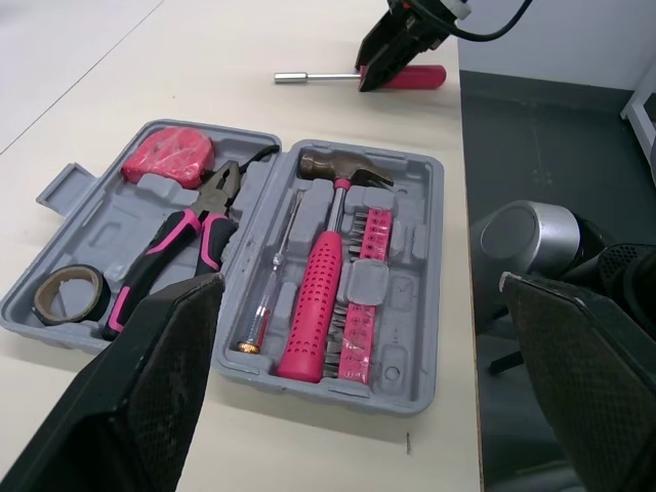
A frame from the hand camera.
<question>Estimate the real-world distance between the hammer at (x=317, y=298) and the tool case at (x=97, y=220).</question>
<answer>16.9 cm</answer>
<question>Estimate the real-world distance between point (x=257, y=301) and point (x=226, y=407).</question>
<answer>5.9 cm</answer>
<question>Estimate the real-world distance between point (x=475, y=356) and point (x=420, y=16).</question>
<answer>26.9 cm</answer>
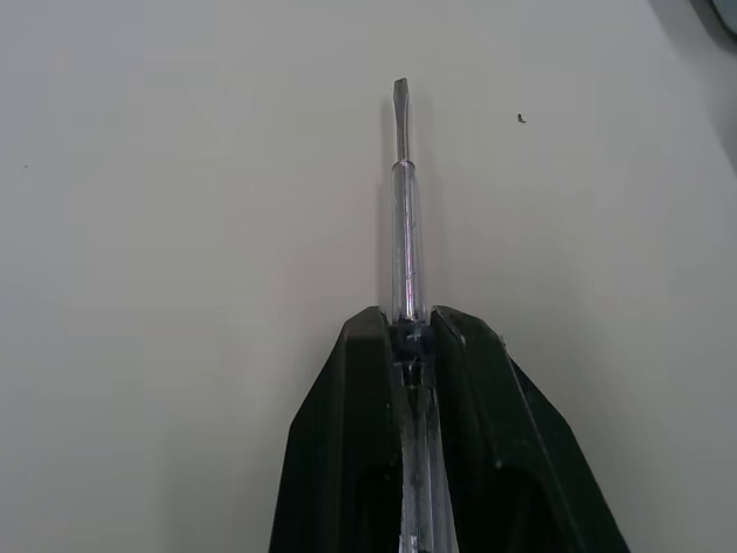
<question>Estimate the real-world distance between point (x=230, y=425) and point (x=264, y=302).</question>
<answer>2.6 cm</answer>
<question>Estimate the real-world distance between point (x=646, y=357) and point (x=425, y=226).</question>
<answer>5.7 cm</answer>
<question>Estimate the real-world distance between point (x=355, y=270) and point (x=452, y=496).</question>
<answer>5.1 cm</answer>
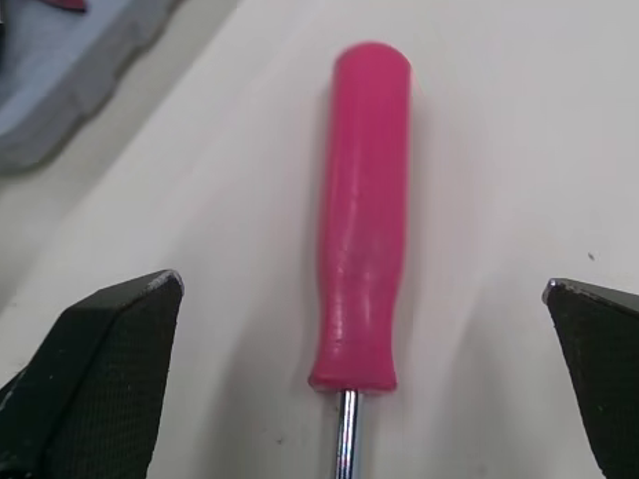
<question>Estimate the real-world distance between point (x=47, y=186) and the pink-handled screwdriver at (x=360, y=236).</question>
<answer>7.9 cm</answer>
<question>Estimate the real-world distance between point (x=299, y=386) and point (x=260, y=216).</question>
<answer>4.2 cm</answer>
<question>Estimate the real-world distance between point (x=298, y=419) and point (x=36, y=258).</question>
<answer>7.1 cm</answer>
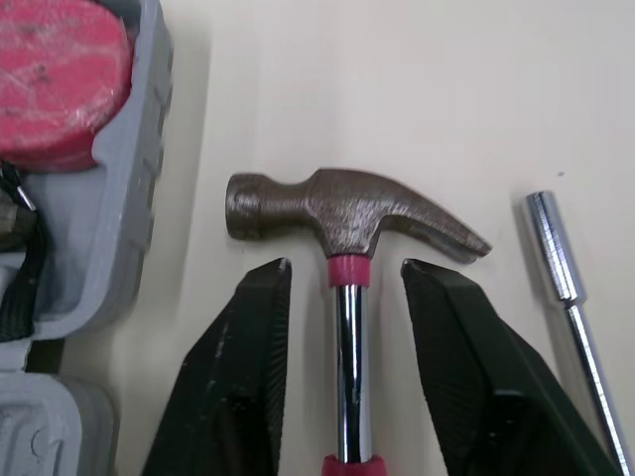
<question>Estimate the real-world distance between the hammer at (x=348, y=213) and point (x=233, y=32).</question>
<answer>8.8 cm</answer>
<question>Estimate the real-world distance between point (x=100, y=51) and point (x=381, y=82).</question>
<answer>9.1 cm</answer>
<question>Estimate the real-world distance between point (x=599, y=369) and point (x=176, y=50).</question>
<answer>16.9 cm</answer>
